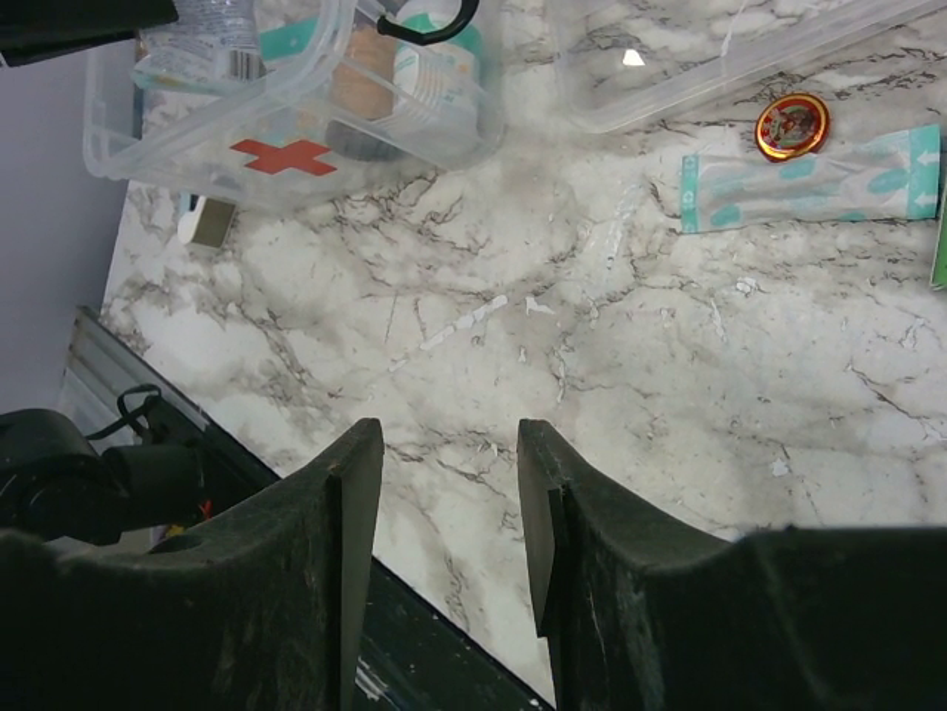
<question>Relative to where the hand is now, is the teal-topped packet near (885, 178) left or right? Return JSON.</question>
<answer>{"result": "right"}</answer>
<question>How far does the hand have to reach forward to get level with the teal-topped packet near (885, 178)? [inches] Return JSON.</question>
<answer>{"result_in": 3.7}</answer>
